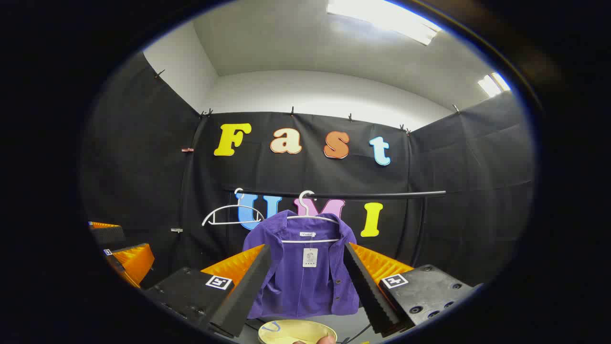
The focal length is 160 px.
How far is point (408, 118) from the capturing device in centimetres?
153.8

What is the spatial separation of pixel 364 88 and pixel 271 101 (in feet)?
4.048

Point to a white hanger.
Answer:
(307, 216)

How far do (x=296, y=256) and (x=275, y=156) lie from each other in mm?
743

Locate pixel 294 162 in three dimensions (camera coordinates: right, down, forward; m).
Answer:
(-0.081, -0.099, 1.009)

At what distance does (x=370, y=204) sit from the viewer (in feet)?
3.308

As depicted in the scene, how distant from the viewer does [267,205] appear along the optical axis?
0.910m

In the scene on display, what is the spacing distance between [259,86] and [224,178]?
4.448 feet

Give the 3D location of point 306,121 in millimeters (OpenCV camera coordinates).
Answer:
(-2, -474, 1103)

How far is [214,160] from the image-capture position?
93.3cm

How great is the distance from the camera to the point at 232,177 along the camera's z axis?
0.930m

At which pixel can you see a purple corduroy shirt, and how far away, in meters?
(305,272), 0.428 meters

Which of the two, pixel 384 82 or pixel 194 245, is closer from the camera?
pixel 194 245

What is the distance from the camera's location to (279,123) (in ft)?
3.526

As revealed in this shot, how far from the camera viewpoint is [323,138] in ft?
3.521

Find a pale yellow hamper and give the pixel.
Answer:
(291, 332)

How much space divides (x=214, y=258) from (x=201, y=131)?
1.143 m

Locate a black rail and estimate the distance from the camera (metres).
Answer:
(343, 195), 0.408 metres

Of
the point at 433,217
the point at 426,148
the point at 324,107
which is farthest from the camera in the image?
the point at 324,107

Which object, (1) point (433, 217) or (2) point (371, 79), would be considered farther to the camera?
(2) point (371, 79)

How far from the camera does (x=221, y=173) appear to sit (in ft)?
3.035
